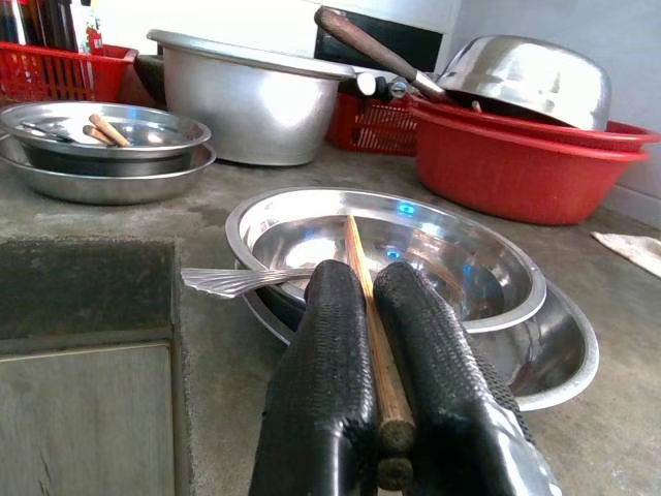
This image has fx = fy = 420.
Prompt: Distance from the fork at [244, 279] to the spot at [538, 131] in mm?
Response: 342 mm

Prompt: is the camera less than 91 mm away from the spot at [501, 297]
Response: no

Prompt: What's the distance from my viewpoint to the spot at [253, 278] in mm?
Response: 158 mm

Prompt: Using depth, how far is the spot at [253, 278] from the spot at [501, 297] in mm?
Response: 130 mm

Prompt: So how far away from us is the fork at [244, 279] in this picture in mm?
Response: 156 mm

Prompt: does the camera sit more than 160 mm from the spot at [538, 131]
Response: yes

